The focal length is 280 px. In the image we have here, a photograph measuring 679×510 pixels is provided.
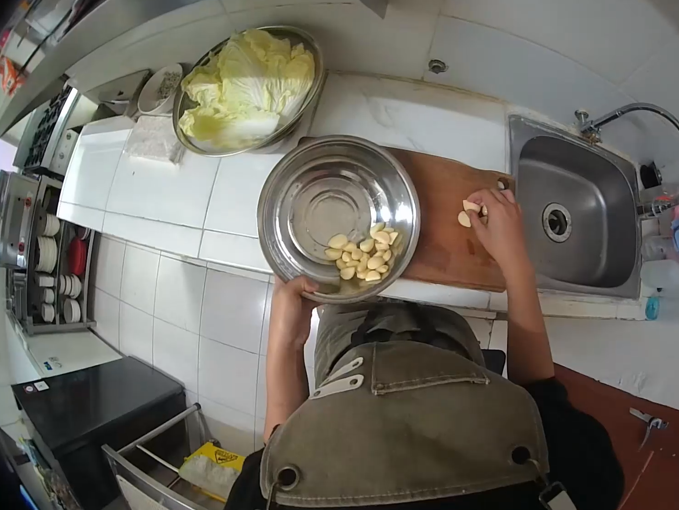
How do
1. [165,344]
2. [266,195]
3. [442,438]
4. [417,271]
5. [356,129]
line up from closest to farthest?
[442,438]
[266,195]
[417,271]
[356,129]
[165,344]

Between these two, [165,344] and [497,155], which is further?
[165,344]

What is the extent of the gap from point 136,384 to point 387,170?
190.8cm

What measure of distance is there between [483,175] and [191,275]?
4.965ft

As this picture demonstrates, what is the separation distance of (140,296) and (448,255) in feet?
6.069

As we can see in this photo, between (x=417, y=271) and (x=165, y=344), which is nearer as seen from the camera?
(x=417, y=271)

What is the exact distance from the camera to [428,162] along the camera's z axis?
1.529ft

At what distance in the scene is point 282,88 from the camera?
15.11 inches

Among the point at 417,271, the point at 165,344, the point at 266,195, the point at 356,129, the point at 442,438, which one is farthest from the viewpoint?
the point at 165,344

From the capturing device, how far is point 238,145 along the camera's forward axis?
41.1 centimetres

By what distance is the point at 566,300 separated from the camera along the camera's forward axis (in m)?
0.435

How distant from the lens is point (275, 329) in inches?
13.07

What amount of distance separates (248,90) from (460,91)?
17.31 inches

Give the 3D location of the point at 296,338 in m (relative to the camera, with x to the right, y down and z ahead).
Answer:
(-0.056, 0.105, 0.342)

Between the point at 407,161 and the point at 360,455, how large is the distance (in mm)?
461

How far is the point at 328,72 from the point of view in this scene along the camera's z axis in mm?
525

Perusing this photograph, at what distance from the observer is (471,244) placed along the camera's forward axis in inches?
17.46

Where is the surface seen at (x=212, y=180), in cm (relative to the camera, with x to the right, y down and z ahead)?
(-27.4, -15.3, 53.9)

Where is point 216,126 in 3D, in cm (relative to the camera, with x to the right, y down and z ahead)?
(-21.0, -20.8, 39.7)

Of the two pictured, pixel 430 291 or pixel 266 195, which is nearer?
pixel 266 195

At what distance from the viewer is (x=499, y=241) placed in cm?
34.9

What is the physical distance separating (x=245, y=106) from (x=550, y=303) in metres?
0.670

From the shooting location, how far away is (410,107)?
500mm
